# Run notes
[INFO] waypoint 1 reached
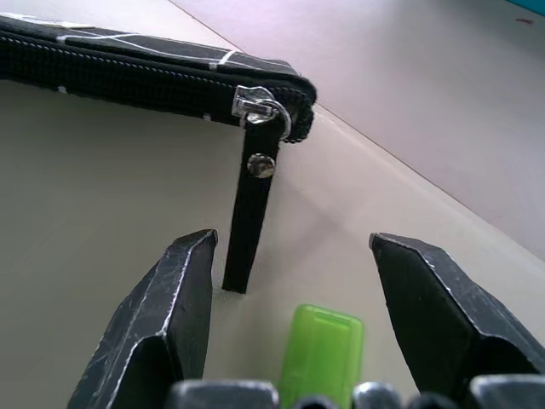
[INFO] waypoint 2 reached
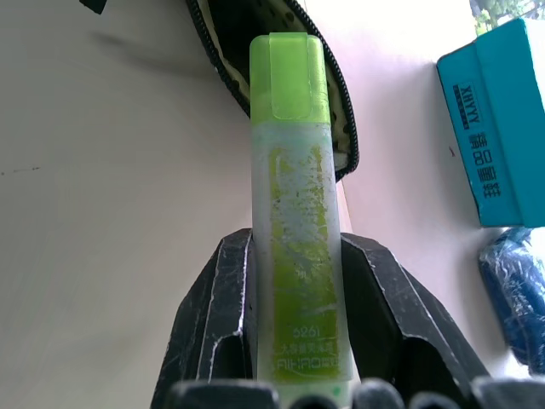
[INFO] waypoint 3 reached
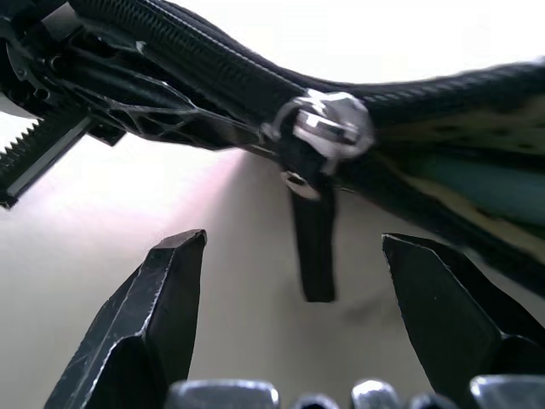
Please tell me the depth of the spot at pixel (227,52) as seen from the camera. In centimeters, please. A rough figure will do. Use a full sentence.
The camera is separated from the spot at pixel (227,52) by 7 cm.
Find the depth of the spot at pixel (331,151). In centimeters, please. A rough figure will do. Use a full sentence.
In camera coordinates, the spot at pixel (331,151) has a depth of 7 cm.
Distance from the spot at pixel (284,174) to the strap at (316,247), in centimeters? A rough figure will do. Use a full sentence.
The actual distance between the strap at (316,247) and the spot at pixel (284,174) is close to 2 cm.
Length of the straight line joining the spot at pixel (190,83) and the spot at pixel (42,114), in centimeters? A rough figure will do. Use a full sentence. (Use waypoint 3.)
Taking depth into account, the spot at pixel (190,83) and the spot at pixel (42,114) are 6 cm apart.
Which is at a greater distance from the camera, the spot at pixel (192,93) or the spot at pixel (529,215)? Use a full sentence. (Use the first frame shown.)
Between the spot at pixel (192,93) and the spot at pixel (529,215), the object deeper in the scene is the spot at pixel (529,215).
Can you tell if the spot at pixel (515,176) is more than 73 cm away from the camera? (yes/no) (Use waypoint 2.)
No
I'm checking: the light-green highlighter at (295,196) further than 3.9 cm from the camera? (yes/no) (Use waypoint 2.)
Yes
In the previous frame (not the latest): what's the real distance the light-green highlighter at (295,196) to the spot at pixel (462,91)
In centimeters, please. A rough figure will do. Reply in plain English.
Straight-line distance, the light-green highlighter at (295,196) to the spot at pixel (462,91): 35 cm.
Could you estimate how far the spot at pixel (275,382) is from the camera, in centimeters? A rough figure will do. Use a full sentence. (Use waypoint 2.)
In camera coordinates, the spot at pixel (275,382) has a depth of 8 cm.
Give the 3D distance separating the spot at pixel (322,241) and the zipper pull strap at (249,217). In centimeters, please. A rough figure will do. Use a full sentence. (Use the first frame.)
The vector from the spot at pixel (322,241) to the zipper pull strap at (249,217) has a length of 4 cm.
